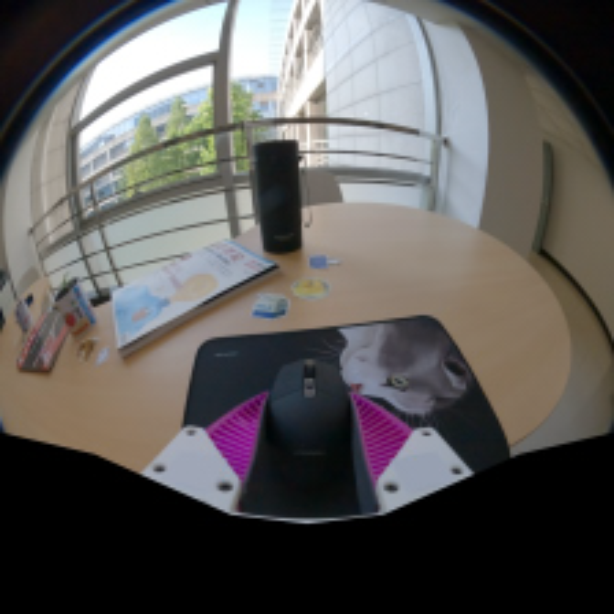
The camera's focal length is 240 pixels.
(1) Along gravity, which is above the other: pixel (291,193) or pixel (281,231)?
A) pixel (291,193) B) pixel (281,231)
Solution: A
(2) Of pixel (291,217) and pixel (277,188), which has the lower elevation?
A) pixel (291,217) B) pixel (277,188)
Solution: A
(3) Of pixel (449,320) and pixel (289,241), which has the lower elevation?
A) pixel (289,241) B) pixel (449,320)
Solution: B
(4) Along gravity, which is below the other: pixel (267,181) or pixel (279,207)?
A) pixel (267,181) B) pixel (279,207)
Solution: B
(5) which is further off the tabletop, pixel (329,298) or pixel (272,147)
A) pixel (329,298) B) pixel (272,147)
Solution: B
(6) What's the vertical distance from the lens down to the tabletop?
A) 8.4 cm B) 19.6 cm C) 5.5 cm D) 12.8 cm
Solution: B
